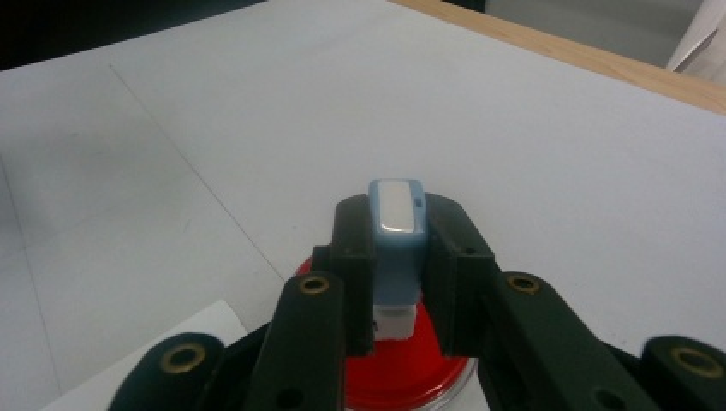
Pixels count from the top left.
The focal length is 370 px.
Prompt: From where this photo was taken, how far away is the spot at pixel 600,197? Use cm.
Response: roughly 20.6 centimeters

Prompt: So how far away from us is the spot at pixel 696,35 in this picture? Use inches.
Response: roughly 54.9 inches

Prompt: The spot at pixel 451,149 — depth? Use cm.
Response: roughly 23.9 centimeters

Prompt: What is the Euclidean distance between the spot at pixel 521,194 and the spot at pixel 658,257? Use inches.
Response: roughly 2.7 inches

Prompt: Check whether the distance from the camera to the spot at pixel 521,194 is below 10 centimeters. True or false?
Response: false

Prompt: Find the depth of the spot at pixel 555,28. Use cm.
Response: roughly 146.6 centimeters

